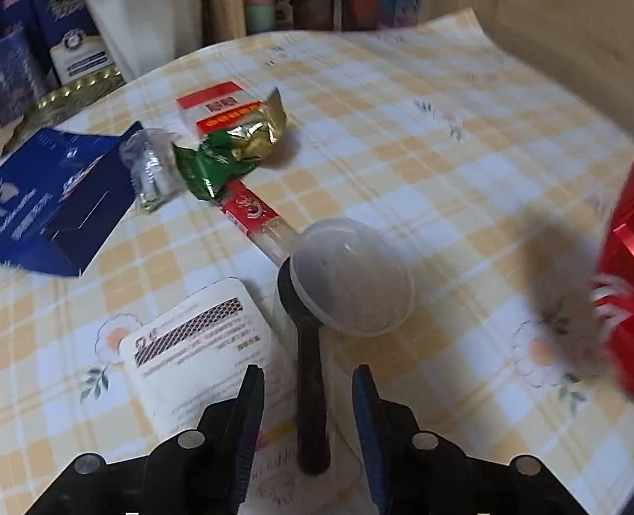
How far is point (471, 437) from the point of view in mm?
136

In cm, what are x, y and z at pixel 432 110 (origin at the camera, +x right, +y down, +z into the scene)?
(11.2, -14.4, 31.1)

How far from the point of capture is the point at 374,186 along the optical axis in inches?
9.29

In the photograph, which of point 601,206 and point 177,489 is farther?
point 601,206

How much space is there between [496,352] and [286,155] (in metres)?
0.195

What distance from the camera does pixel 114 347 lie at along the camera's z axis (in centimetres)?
16.0

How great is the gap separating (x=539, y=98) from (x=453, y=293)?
382 millimetres

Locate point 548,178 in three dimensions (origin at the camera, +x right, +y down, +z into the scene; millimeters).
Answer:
(204, -74, 258)

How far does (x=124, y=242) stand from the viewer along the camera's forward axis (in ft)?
0.669

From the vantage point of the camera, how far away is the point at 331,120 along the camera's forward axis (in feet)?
0.953

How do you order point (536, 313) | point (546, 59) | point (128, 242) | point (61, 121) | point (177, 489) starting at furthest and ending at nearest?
point (546, 59), point (61, 121), point (128, 242), point (536, 313), point (177, 489)

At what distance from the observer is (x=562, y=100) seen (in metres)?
0.392

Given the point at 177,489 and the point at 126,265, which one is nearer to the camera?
the point at 177,489

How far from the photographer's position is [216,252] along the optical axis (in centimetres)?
20.0

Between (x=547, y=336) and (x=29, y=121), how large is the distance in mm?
713

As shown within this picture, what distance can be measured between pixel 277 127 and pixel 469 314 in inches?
6.52

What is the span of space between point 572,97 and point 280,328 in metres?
0.578

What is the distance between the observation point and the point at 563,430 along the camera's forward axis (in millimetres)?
133

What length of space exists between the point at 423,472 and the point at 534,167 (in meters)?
0.293

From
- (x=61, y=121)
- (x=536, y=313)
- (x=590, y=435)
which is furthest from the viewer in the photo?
(x=61, y=121)

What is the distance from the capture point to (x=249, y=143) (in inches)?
8.89

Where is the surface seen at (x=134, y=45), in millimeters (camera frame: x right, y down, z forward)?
(-233, -283, 356)

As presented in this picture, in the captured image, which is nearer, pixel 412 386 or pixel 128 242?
pixel 412 386
